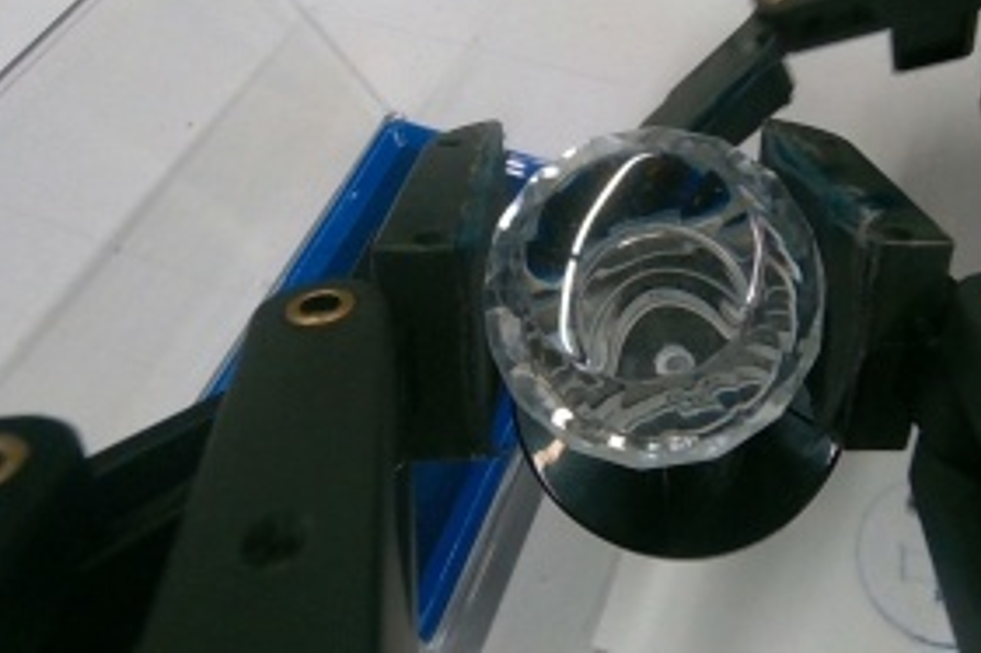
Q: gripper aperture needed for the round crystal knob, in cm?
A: About 3.8 centimeters.
